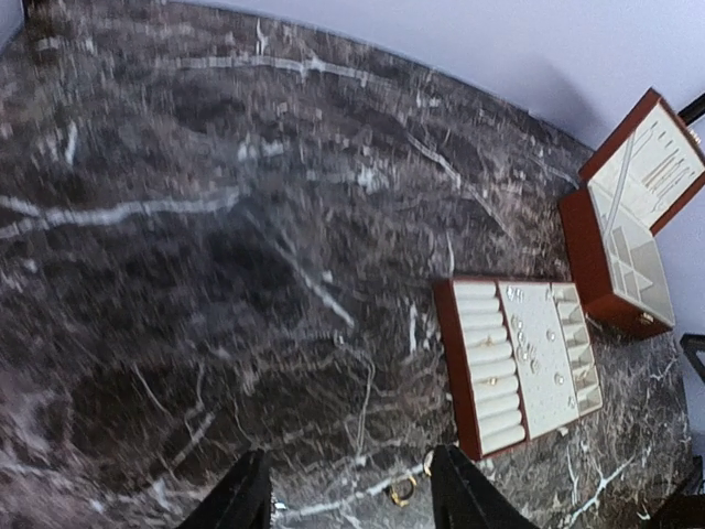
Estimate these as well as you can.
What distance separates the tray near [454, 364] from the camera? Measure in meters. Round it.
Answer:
0.30 meters.
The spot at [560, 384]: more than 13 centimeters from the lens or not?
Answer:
Yes.
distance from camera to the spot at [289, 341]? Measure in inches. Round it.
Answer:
10 inches.
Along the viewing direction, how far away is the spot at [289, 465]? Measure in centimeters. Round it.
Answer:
22 centimeters.
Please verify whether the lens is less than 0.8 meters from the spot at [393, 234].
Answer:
Yes.
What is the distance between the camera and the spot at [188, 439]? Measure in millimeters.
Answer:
205 millimeters.
